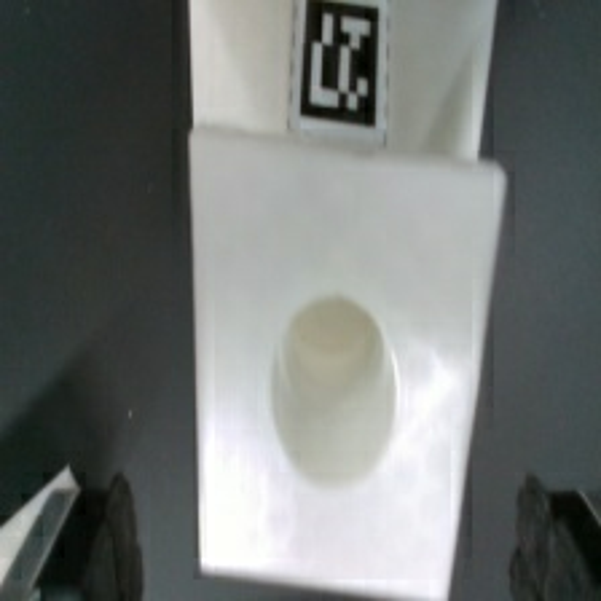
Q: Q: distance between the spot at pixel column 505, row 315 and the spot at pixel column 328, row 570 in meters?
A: Approx. 0.095 m
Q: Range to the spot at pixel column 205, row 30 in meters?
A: Approx. 0.133 m
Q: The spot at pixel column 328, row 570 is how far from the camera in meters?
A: Approx. 0.096 m
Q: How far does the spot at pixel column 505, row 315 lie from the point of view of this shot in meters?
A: Approx. 0.155 m
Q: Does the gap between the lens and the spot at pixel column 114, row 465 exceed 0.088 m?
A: Yes
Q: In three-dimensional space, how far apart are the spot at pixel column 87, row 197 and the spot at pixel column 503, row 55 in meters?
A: Approx. 0.143 m
